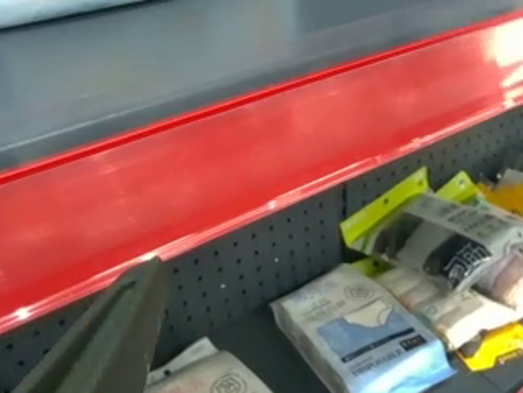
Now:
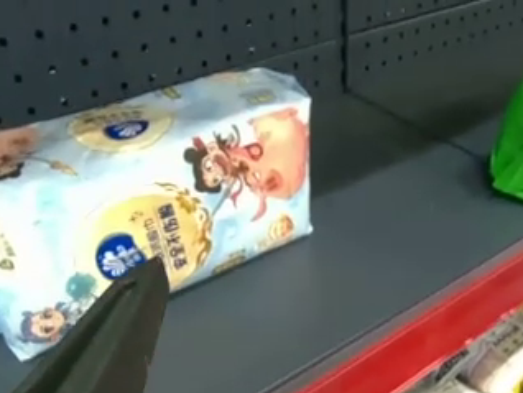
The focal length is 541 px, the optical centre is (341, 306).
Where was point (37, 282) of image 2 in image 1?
out of view
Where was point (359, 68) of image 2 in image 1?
out of view
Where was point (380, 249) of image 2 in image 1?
out of view
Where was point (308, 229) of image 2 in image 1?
out of view
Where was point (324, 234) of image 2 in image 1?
out of view
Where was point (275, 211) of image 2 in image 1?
out of view
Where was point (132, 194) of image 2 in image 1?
out of view
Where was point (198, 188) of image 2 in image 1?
out of view
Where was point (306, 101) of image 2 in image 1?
out of view
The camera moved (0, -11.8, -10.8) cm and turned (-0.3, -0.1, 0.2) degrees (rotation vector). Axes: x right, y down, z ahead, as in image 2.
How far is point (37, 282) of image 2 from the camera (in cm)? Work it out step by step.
In image 1: out of view, so can't triangulate
Depth ≈ 27.3 cm
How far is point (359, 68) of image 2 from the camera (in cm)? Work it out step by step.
In image 1: out of view, so can't triangulate
Depth ≈ 56.9 cm
